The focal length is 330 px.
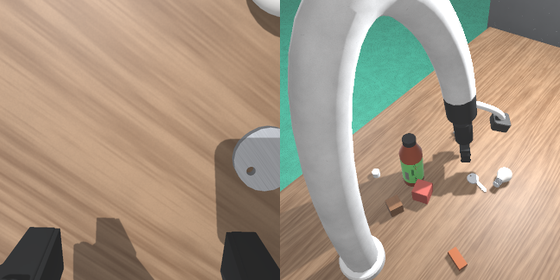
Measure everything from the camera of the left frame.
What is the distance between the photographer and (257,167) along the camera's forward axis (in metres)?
0.138

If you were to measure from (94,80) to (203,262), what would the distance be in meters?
0.099

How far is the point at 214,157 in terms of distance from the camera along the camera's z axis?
0.464 ft

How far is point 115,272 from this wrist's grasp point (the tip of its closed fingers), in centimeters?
6.5

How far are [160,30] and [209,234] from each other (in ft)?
0.308

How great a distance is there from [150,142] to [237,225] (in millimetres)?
57

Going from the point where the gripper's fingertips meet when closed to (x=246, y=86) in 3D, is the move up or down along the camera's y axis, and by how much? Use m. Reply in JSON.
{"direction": "up", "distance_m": 0.057}

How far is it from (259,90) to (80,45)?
7.6cm

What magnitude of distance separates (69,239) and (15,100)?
6.8cm

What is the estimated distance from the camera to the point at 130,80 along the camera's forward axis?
135mm

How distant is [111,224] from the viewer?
15.3cm

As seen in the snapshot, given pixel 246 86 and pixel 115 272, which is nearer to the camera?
pixel 246 86

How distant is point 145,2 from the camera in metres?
0.127

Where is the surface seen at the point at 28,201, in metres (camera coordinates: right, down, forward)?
(-0.051, 0.028, 0.152)

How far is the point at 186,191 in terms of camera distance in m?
0.146

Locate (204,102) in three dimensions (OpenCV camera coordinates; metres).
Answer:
(0.027, -0.016, 0.136)

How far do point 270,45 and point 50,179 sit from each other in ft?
0.358

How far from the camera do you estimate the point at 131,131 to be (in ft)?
0.461

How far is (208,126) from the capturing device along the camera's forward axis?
0.453ft

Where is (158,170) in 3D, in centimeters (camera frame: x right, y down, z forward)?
(0.8, 1.4, 14.4)

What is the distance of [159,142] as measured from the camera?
141 millimetres
